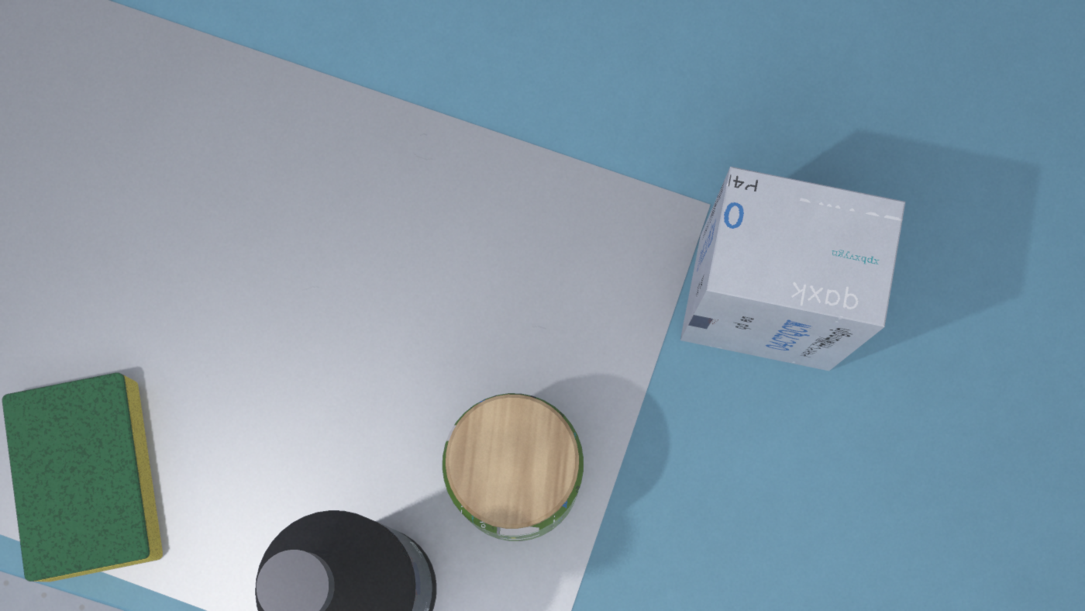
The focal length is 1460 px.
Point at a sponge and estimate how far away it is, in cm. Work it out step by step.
Location: (81, 478)
Endpoints: (66, 382), (94, 572)
Span in pixels = √((94 - 66)² + (572 - 382)²) = 192 px
True span ≈ 11.6 cm
Depth = focal length · true span / span in pixels = 1460 · 11.6 / 192 = 88.2 cm
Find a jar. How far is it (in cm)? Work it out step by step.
Location: (513, 466)
Endpoints: (463, 414), (565, 516)
Span in pixels = √((565 - 463)² + (516 - 414)²) = 144 px
True span ≈ 8.1 cm
Depth = focal length · true span / span in pixels = 1460 · 8.1 / 144 = 82.1 cm
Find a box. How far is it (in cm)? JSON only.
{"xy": [792, 270], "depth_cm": 78.0}
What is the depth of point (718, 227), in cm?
78.6
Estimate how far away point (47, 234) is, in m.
0.943
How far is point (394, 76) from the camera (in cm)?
96.6
